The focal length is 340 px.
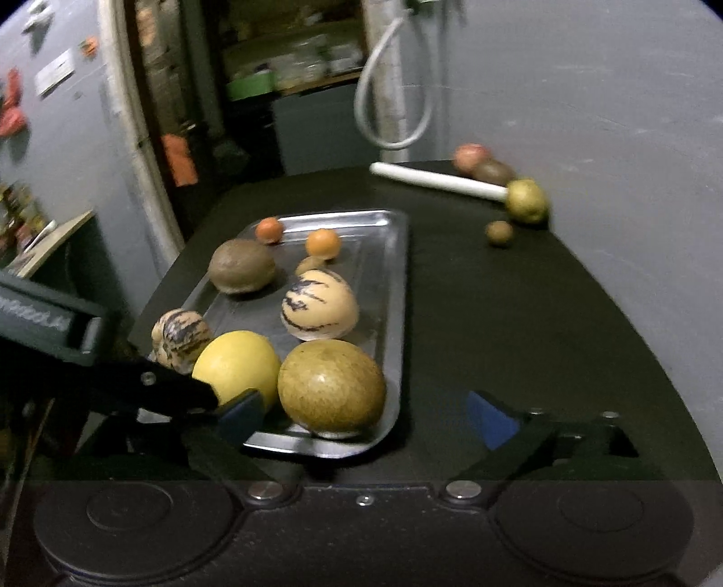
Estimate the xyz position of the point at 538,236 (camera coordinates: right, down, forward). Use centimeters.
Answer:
(19.6, -8.5, 34.5)

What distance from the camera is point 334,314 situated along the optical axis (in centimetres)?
22.6

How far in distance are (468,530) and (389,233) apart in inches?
13.68

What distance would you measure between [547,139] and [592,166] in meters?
0.089

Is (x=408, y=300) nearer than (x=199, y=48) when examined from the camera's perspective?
Yes

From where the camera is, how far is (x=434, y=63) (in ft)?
2.072

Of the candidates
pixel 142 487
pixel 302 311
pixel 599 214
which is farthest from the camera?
pixel 599 214

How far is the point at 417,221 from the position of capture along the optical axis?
1.291ft

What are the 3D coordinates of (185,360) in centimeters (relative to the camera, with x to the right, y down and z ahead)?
(-12.9, 3.5, 21.7)

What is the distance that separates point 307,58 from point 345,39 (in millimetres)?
254

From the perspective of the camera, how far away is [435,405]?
207mm

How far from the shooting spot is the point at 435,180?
0.451 metres

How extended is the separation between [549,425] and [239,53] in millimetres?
2263

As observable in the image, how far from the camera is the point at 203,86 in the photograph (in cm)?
145.4

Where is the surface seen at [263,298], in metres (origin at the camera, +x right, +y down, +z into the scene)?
(-0.096, -0.012, 0.311)

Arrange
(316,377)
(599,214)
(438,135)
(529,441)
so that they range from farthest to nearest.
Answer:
1. (438,135)
2. (599,214)
3. (316,377)
4. (529,441)

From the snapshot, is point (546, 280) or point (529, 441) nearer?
point (529, 441)

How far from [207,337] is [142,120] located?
0.924 m

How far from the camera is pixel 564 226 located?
33.2cm

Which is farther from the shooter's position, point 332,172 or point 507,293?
point 332,172

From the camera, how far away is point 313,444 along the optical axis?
0.178 metres

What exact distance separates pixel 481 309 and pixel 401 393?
0.336ft

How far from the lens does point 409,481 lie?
170 millimetres
